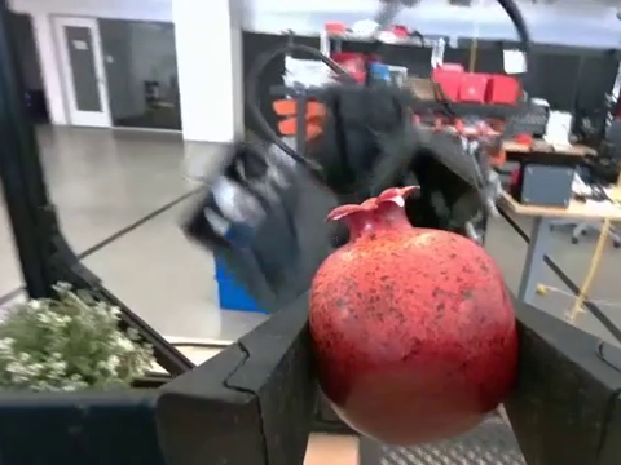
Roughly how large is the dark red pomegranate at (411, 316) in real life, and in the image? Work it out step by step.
Real size ≈ 5.5 cm
Edges: (389, 190), (433, 440)
Size in pixels = √((433 - 389)² + (440 - 190)²) = 254 px
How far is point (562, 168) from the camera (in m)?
1.976
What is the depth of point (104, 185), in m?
4.224
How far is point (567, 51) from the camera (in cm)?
443.7
